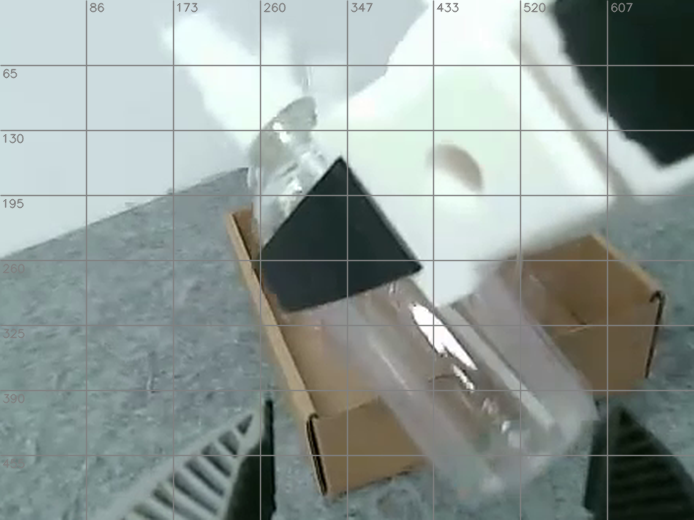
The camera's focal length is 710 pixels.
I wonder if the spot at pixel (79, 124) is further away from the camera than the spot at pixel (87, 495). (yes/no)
Yes
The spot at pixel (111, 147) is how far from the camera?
449 millimeters
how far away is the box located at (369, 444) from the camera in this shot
254 millimeters
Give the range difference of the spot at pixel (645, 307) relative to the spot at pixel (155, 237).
-173 millimeters
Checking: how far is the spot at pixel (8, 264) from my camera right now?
432 millimeters
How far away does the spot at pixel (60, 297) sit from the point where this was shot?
396 millimeters
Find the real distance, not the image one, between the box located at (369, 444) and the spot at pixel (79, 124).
286 millimeters
